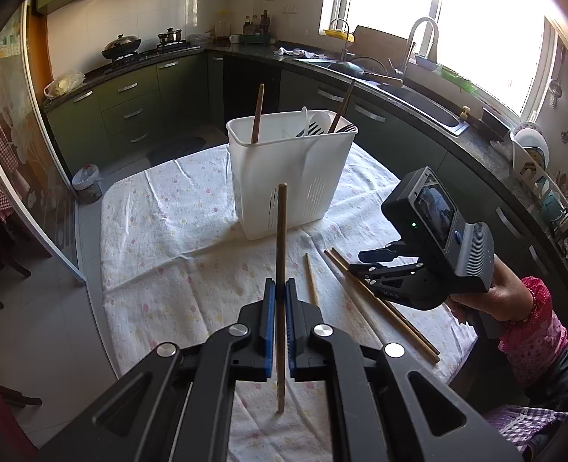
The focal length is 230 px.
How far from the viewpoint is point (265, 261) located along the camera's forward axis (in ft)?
1.003

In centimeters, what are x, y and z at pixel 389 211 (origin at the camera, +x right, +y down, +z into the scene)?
(8.7, -1.6, 17.4)

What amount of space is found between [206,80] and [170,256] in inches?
69.57

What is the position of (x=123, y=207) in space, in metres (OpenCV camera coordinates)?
(-0.287, -0.042, 0.337)

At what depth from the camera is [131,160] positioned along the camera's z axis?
151.6cm

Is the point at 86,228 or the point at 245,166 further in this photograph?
the point at 86,228

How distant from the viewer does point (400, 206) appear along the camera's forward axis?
16.6cm

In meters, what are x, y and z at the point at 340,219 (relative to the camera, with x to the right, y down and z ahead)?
(0.091, -0.019, 0.361)

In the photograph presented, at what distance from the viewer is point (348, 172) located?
45.6 centimetres

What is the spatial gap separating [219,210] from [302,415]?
31.1 cm

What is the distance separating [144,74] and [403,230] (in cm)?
178.4

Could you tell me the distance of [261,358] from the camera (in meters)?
0.070

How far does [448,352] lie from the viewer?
0.235m

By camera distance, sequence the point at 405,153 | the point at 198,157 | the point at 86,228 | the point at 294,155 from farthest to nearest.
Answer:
1. the point at 86,228
2. the point at 405,153
3. the point at 198,157
4. the point at 294,155

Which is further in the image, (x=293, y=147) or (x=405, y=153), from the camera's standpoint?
(x=405, y=153)

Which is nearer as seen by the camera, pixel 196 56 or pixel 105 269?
pixel 105 269

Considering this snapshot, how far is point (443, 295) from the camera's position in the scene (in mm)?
162

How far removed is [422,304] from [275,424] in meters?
0.194

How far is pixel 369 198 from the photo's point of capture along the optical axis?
0.398 metres

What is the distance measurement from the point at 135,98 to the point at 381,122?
1595 mm

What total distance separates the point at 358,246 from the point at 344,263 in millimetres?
44

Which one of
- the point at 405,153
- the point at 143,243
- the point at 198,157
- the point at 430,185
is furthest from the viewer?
the point at 405,153

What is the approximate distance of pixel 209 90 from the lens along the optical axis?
1.543 meters
